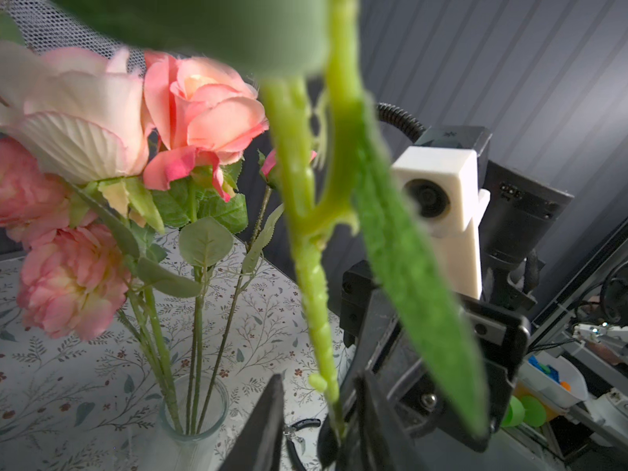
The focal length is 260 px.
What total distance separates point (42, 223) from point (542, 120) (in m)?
0.80

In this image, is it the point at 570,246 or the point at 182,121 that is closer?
the point at 182,121

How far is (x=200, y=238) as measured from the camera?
0.20 meters

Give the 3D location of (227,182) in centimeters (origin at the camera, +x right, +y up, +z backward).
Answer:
(-5.9, 3.4, -18.3)

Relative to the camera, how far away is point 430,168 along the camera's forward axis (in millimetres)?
110

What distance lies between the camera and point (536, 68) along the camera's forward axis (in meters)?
0.55

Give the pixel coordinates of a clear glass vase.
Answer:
(196, 448)

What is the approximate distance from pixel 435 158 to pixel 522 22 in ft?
2.30

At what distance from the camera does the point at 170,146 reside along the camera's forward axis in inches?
5.81

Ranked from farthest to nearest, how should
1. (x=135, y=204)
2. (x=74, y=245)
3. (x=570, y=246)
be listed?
(x=570, y=246) > (x=74, y=245) > (x=135, y=204)

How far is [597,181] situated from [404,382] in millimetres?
730

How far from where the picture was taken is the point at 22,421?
0.36 meters

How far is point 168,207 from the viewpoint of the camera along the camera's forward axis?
0.17 m

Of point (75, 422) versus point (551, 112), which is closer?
point (75, 422)

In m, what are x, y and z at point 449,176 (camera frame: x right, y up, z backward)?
(0.055, 0.022, -0.105)

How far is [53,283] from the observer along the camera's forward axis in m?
0.15

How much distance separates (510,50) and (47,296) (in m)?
0.82

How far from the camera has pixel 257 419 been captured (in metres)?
0.07
